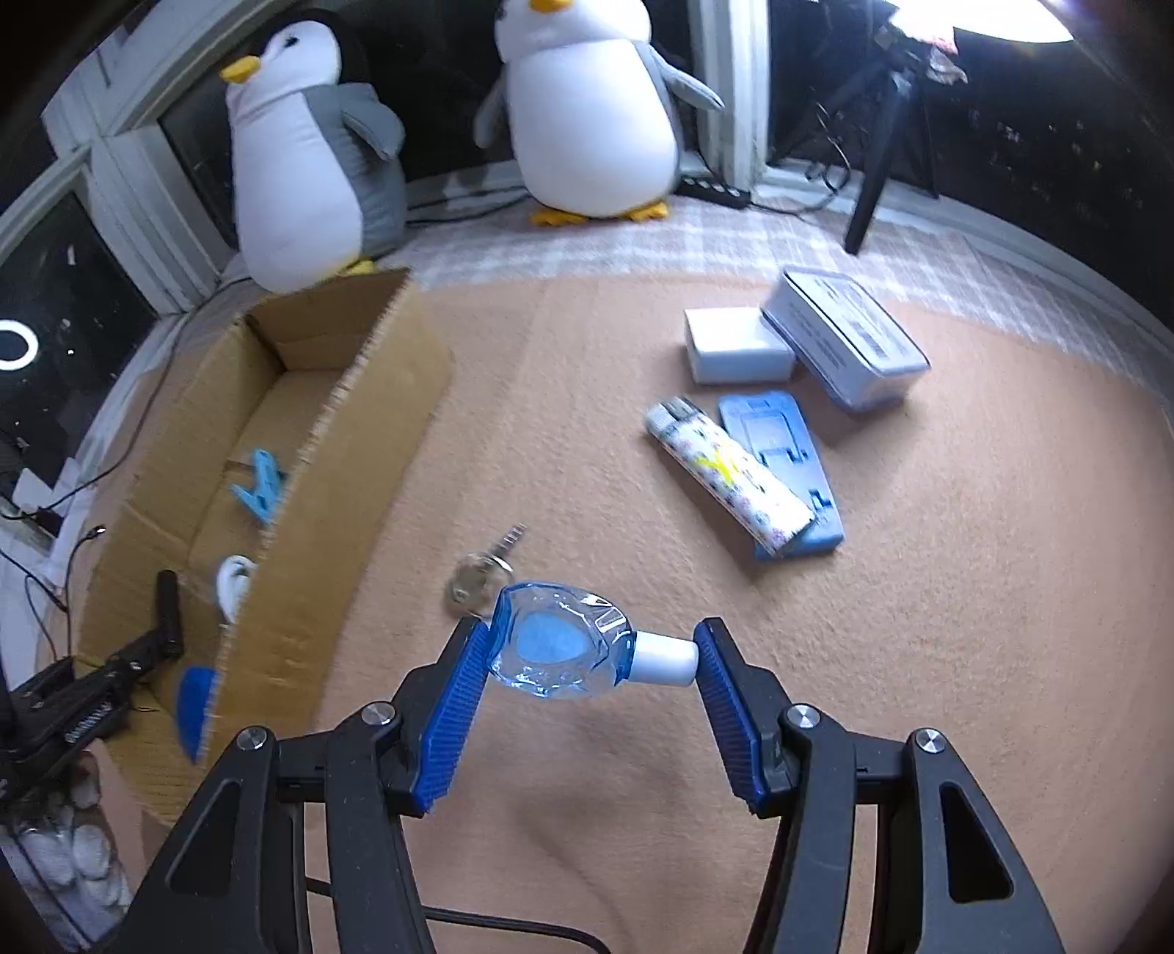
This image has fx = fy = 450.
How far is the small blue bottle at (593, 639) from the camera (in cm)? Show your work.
Real span ≈ 2.7 cm
Edge pixels: (588, 697), (598, 596)
Span in pixels = √((598 - 588)² + (697 - 596)²) = 101 px
Distance = focal length · real span / span in pixels = 450 · 2.7 / 101 = 12.0 cm
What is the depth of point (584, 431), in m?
0.201
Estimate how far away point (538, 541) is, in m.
0.180
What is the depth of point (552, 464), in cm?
19.6
